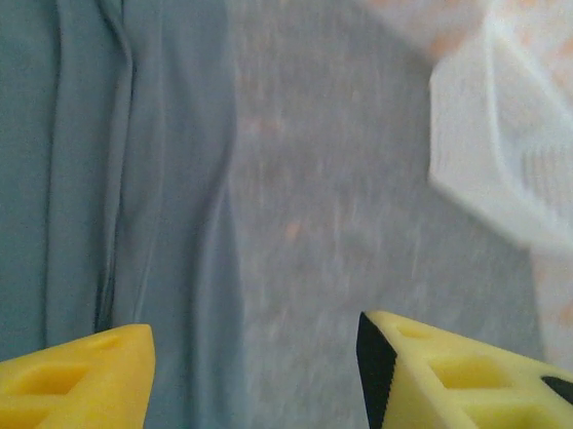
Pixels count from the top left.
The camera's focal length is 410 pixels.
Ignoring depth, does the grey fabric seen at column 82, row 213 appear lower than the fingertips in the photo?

No.

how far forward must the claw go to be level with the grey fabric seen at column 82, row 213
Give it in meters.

0.158 m.

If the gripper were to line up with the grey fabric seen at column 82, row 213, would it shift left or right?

Left.

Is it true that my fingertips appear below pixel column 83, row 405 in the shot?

No.

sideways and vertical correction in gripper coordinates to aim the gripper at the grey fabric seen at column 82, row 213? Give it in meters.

0.113 m left, 0.061 m down.

